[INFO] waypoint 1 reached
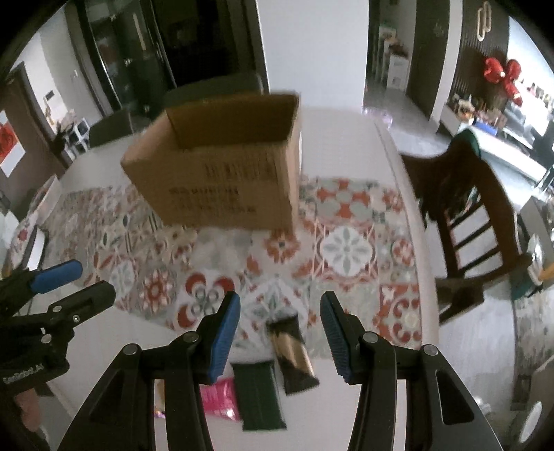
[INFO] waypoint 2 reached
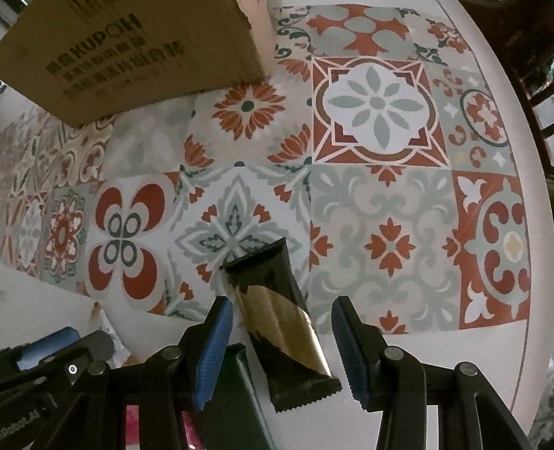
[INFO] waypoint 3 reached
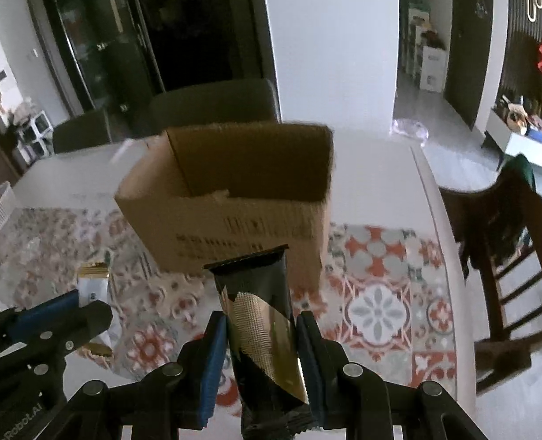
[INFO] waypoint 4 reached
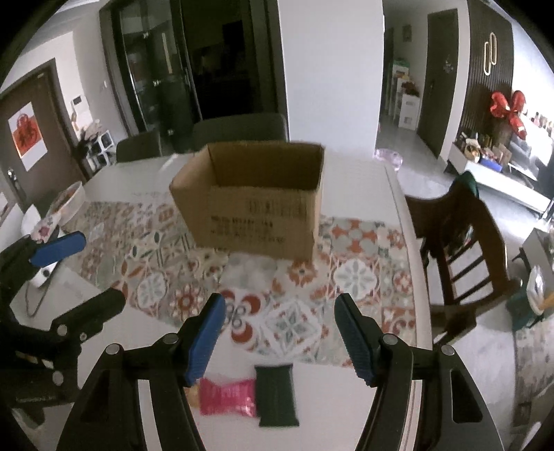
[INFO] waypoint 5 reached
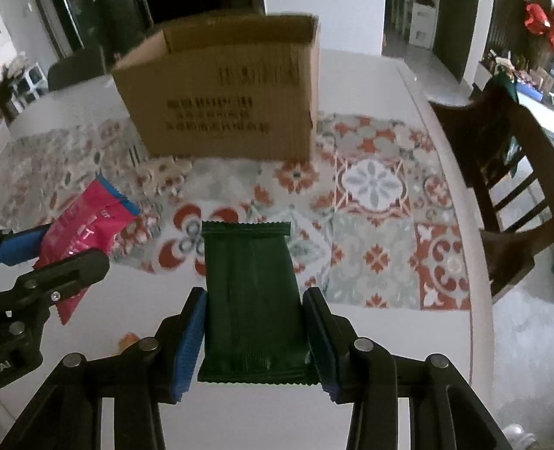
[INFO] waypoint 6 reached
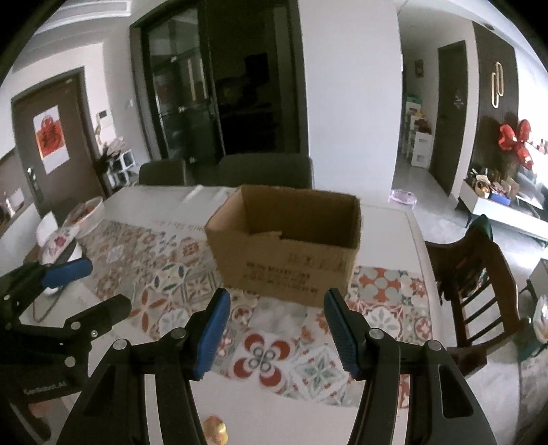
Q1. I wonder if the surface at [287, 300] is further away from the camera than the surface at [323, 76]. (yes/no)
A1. no

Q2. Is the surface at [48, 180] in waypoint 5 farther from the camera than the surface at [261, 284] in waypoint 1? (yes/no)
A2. yes

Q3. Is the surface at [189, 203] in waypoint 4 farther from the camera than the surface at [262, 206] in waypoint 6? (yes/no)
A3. no

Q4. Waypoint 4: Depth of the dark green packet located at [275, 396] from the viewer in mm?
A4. approximately 220 millimetres

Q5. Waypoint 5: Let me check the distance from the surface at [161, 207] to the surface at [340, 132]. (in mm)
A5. approximately 256 millimetres

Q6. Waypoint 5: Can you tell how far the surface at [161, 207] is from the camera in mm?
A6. approximately 296 millimetres

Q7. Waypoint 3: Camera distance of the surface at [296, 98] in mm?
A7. approximately 1294 millimetres

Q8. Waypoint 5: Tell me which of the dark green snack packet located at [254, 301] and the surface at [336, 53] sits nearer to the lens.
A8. the dark green snack packet located at [254, 301]

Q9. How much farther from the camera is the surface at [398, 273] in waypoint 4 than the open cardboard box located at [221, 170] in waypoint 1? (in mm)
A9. 120 millimetres

